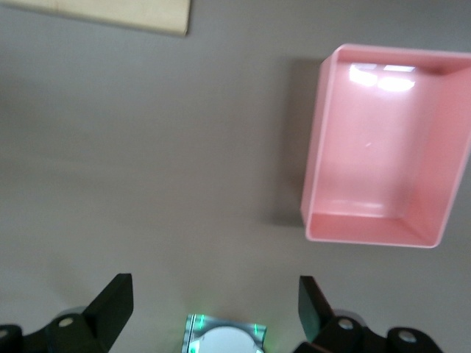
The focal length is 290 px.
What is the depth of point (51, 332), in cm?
9.9
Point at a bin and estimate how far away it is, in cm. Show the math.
Position in the image: (316, 168)
Opposite edges: (380, 244), (395, 48)
Span in the image = √((395 − 380)² + (244 − 48)²) = 197 px
Physical span ≈ 33.2 cm
Distance from the camera = focal length × physical span ÷ span in the image = 290 × 33.2 ÷ 197 = 48.9 cm
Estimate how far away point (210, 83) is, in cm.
52.1
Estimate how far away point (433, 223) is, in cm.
52.5
